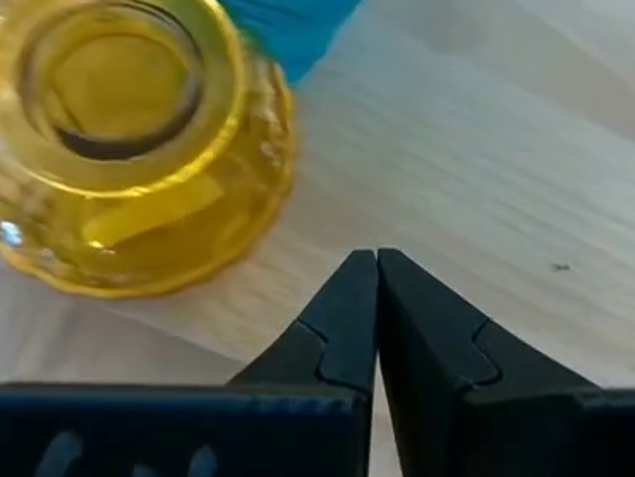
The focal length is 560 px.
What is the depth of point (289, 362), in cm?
6.3
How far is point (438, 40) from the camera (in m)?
0.21
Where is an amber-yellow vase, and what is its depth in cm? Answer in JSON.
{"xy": [122, 138], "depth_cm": 7.5}
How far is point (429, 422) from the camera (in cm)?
6.9
